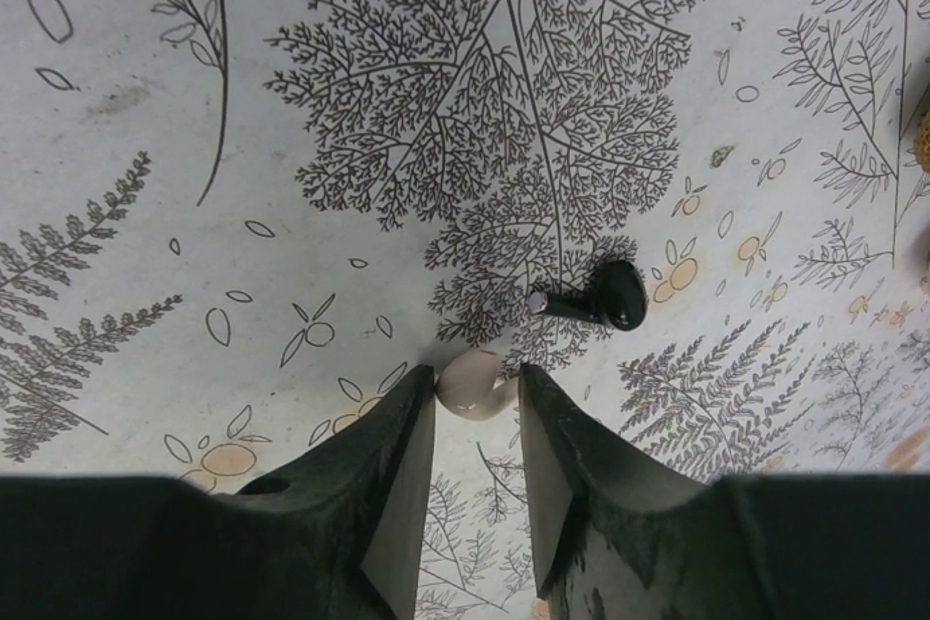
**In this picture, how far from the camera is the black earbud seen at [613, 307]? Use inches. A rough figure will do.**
6 in.

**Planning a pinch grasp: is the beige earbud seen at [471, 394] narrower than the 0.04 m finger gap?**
Yes.

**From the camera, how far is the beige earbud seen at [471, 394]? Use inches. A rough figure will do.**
6 in.

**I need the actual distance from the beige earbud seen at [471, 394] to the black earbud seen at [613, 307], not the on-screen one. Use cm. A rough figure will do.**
4 cm.

